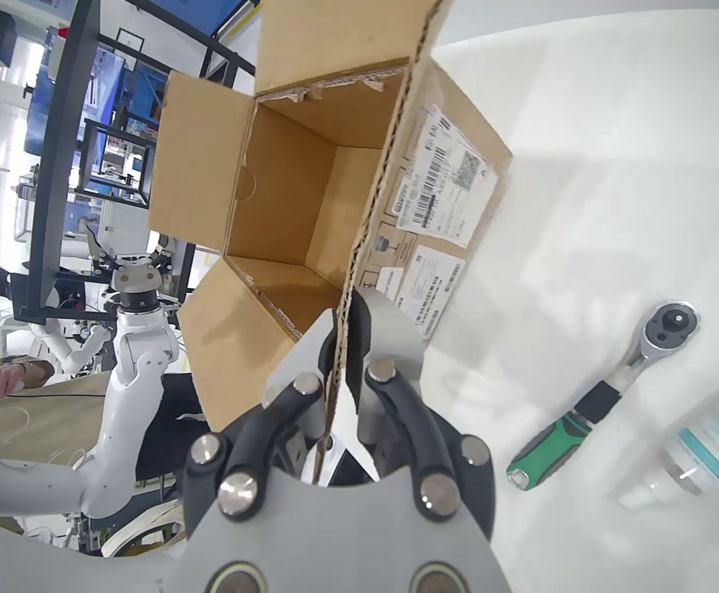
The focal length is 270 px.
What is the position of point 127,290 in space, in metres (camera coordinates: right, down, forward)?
(-0.392, -0.010, 0.458)

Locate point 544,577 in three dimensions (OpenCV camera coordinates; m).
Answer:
(0.178, 0.262, 0.230)

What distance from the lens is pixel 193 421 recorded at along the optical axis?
30.57 inches

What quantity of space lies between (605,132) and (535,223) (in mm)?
100

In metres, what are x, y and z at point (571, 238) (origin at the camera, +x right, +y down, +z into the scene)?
(0.204, -0.054, 0.245)

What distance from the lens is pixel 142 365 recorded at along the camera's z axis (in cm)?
49.9

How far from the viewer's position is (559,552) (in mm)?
226

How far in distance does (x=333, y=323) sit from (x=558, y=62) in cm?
36.8

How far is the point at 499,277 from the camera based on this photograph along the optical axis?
290 millimetres

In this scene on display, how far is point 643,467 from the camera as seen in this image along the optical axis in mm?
194

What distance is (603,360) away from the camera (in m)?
0.222

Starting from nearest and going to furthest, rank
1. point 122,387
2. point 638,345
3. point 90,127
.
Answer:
point 638,345 → point 122,387 → point 90,127

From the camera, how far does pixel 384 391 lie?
0.079 m

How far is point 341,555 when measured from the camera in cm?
5.0

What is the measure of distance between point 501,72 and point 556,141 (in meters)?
0.120

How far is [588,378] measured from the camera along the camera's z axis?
0.748 feet

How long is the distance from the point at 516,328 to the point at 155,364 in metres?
0.607

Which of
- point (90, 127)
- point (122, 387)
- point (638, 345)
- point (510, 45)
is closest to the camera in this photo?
point (638, 345)

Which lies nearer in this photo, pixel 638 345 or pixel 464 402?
pixel 638 345

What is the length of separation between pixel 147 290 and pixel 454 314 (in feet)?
1.694

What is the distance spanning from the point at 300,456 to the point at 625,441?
0.276 metres
